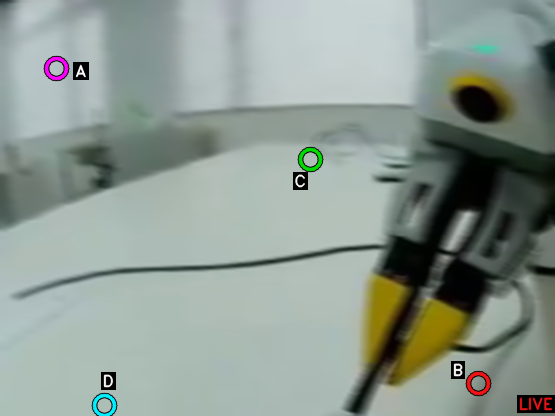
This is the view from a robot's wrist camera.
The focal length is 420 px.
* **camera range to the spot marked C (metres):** 1.55
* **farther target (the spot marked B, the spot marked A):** spot marked A
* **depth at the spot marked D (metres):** 0.31
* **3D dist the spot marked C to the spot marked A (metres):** 3.03
